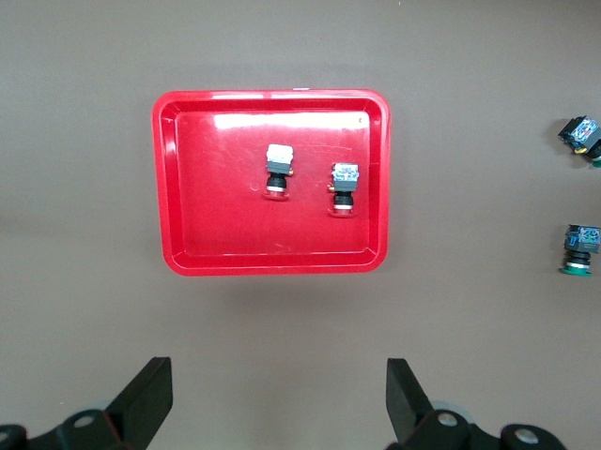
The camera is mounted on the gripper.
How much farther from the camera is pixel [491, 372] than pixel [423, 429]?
Roughly 517mm.
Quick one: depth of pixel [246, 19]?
Roughly 509mm.
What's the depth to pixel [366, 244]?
Roughly 571mm.
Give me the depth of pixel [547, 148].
Roughly 554mm.
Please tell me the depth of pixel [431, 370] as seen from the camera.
Roughly 614mm.
